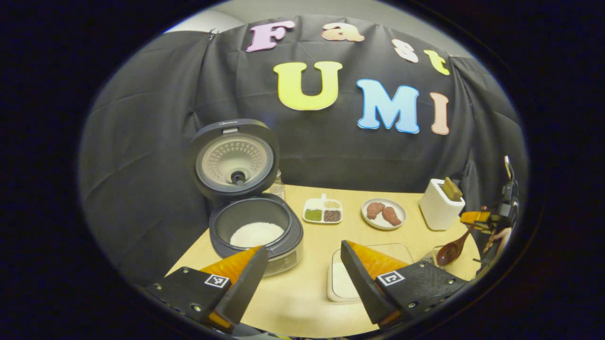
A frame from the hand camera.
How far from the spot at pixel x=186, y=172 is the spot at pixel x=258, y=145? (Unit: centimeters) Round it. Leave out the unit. 65
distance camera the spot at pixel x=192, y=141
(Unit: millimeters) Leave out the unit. 251
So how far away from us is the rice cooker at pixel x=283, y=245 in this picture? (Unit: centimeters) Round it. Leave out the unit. 30
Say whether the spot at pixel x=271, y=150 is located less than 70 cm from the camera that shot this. Yep.
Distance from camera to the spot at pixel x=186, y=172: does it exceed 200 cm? Nope.
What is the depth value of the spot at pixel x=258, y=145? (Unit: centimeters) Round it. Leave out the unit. 37
